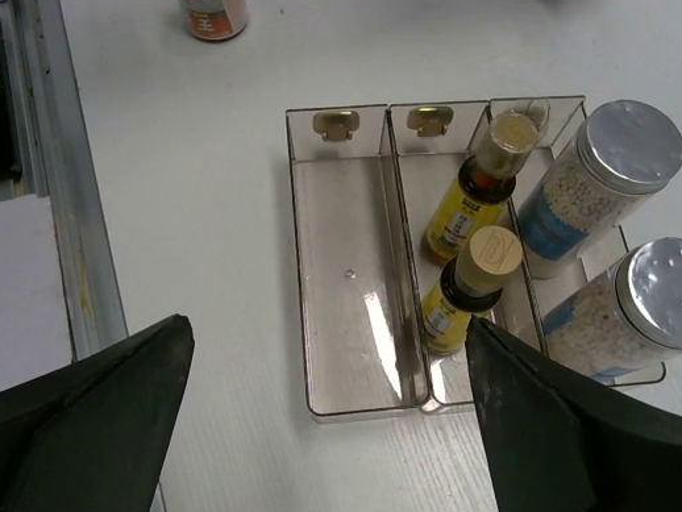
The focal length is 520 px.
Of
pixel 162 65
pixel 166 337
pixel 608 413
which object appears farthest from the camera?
pixel 162 65

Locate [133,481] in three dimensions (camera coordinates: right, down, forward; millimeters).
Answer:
(-45, 49, 111)

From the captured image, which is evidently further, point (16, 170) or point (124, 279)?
point (16, 170)

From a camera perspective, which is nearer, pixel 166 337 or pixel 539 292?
pixel 166 337

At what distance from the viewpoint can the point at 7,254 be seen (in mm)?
410

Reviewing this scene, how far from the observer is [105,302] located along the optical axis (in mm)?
403

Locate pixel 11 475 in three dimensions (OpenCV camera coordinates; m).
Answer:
(-0.046, 0.031, 0.071)

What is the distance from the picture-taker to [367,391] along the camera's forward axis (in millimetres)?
376

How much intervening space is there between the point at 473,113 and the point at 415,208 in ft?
0.291

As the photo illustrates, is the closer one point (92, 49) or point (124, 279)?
point (124, 279)

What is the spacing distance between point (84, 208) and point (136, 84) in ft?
0.432

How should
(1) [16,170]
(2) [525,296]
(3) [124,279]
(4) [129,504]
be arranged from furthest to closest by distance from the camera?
1. (1) [16,170]
2. (3) [124,279]
3. (2) [525,296]
4. (4) [129,504]

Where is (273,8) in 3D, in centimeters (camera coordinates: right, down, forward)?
(-6.8, -25.0, 52.7)

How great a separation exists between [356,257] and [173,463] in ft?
0.668

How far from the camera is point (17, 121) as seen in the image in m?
0.465

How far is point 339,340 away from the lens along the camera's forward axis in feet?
1.284

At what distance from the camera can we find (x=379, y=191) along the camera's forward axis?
1.461 feet

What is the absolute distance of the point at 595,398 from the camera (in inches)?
3.42

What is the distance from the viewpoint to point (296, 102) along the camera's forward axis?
481 millimetres

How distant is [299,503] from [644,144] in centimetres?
31.1

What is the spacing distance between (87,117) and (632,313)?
0.459m

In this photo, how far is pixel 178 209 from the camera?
0.434 m

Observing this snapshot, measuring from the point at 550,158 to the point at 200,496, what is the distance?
1.302 feet
